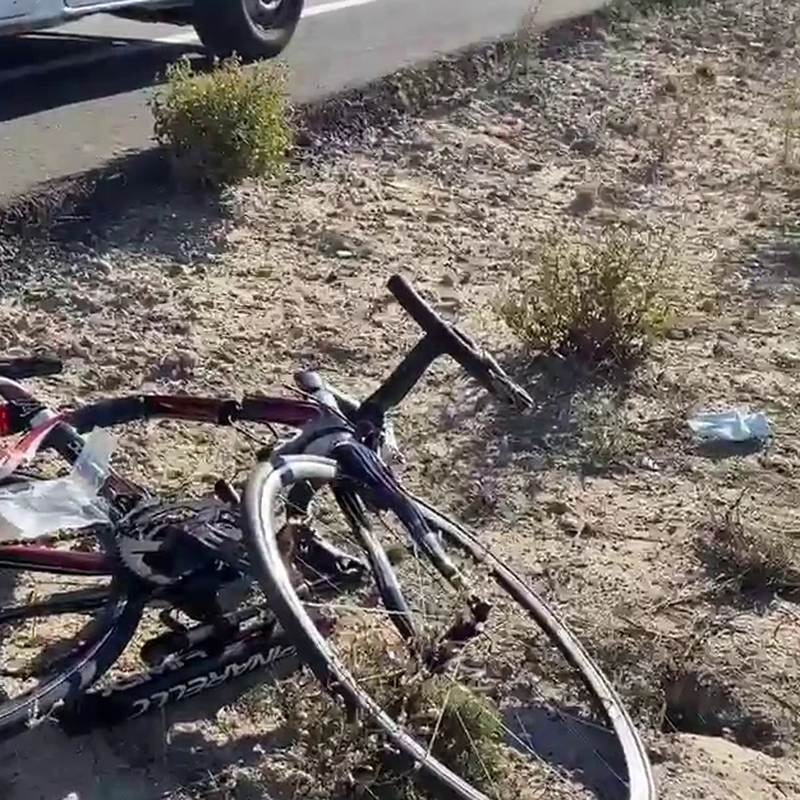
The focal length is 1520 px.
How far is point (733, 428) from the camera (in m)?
5.18
